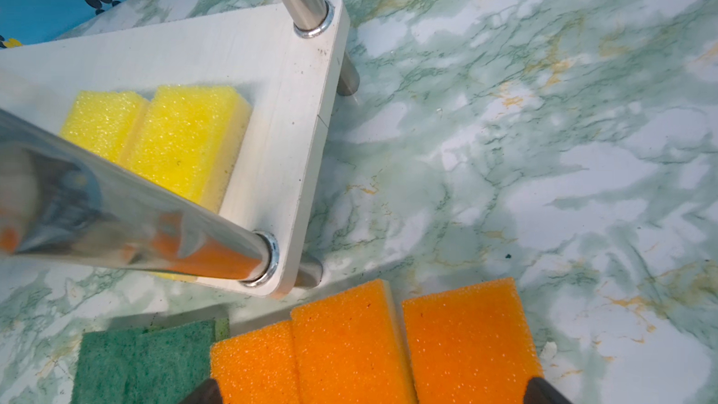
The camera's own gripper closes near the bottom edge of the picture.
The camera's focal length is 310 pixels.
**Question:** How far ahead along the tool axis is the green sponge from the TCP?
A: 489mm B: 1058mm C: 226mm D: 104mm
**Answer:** D

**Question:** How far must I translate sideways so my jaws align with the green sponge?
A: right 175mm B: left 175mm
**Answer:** B

